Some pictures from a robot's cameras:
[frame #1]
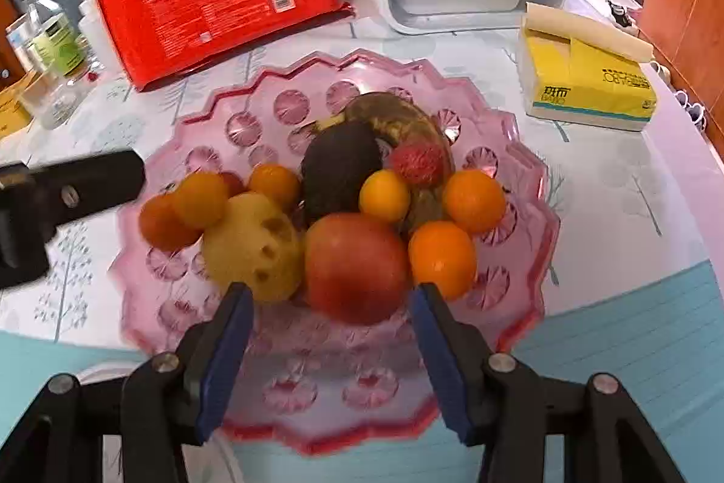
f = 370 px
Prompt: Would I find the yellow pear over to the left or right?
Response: Left

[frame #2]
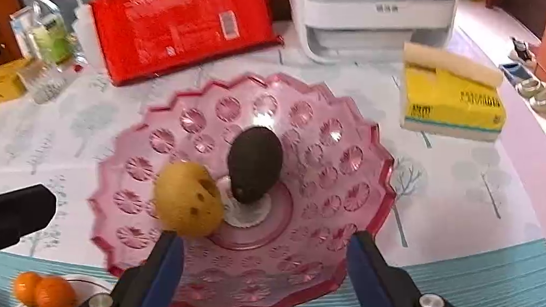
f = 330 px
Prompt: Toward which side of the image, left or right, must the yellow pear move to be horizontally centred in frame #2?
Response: Right

